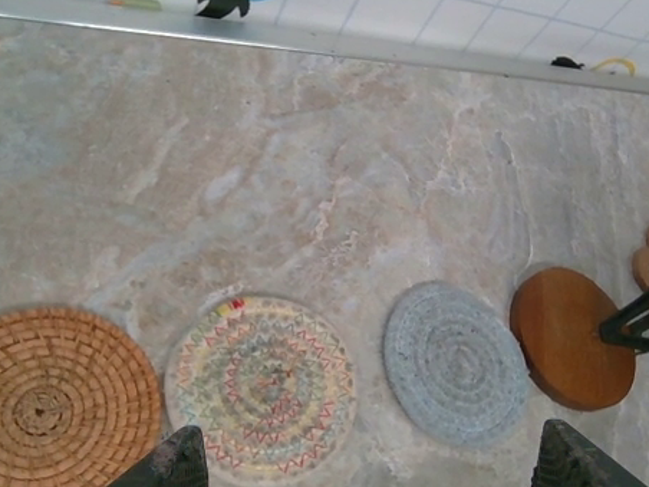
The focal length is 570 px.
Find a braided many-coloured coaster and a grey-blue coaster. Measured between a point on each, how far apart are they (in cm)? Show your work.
Braided many-coloured coaster: at (262, 384), depth ~ 30.8 cm
Grey-blue coaster: at (455, 362), depth ~ 36.6 cm
Gap in the image plane ~ 11.6 cm
Depth gap = 36.6 - 30.8 = 5.8 cm
Straight-line distance = sqrt(gap in the image plane**2 + depth gap**2) = sqrt(11.6**2 + 5.8**2) = 13.0 cm
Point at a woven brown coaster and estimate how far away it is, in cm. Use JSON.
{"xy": [26, 418], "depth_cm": 25.7}
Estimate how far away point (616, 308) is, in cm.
44.6
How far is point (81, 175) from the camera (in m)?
0.326
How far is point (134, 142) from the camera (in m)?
0.350
